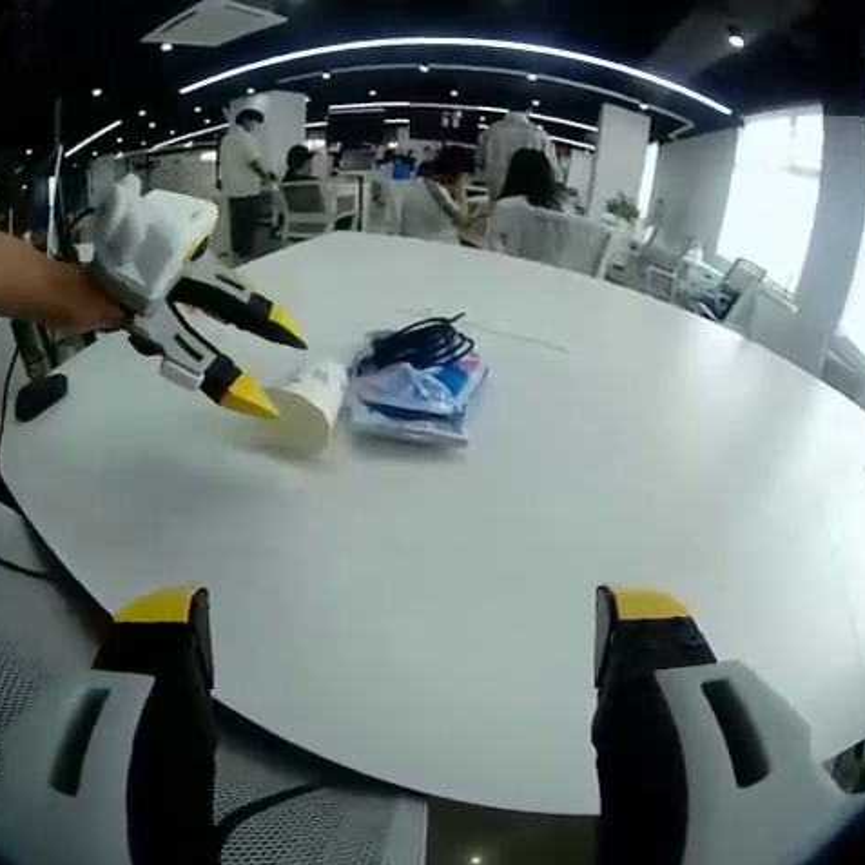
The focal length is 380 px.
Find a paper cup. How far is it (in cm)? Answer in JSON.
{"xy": [309, 399], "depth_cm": 30.1}
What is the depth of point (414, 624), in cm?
21.4
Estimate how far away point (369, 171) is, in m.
3.003
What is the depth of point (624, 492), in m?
0.309
